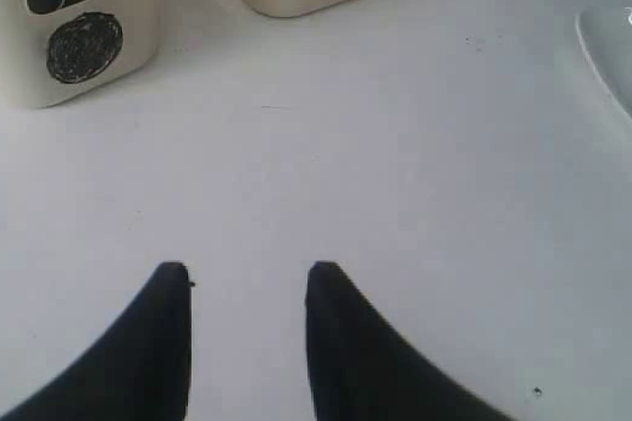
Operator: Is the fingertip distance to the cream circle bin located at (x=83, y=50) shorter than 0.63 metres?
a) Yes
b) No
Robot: a) Yes
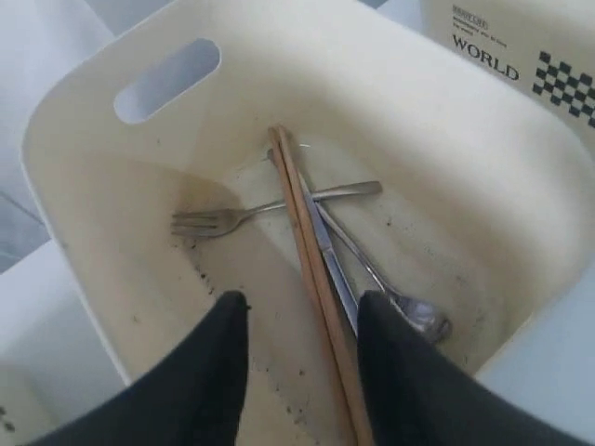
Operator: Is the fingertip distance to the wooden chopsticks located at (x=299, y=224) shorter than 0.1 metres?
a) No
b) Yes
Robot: a) No
